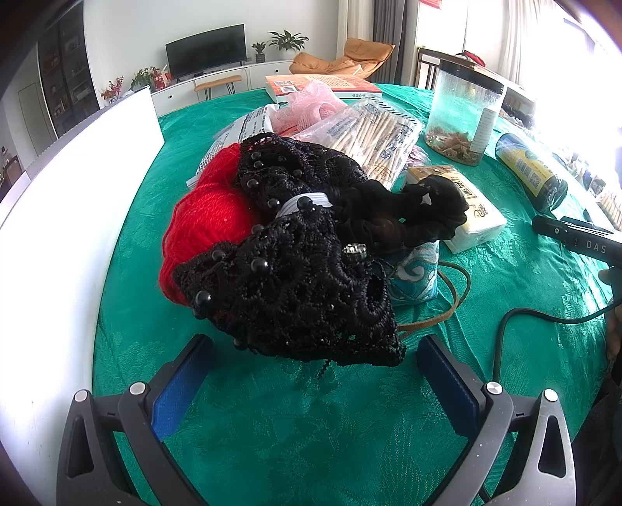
**From the camera, how far is the surface at (x=479, y=278)?
[A] 28 cm
[B] 13 cm**
B

**Find the distance between the surface at (x=190, y=248) and the camera.
[A] 3 cm
[B] 9 cm
[C] 5 cm**
B

**What is the distance between the camera and the surface at (x=407, y=132)?
[A] 17 cm
[B] 27 cm**
A

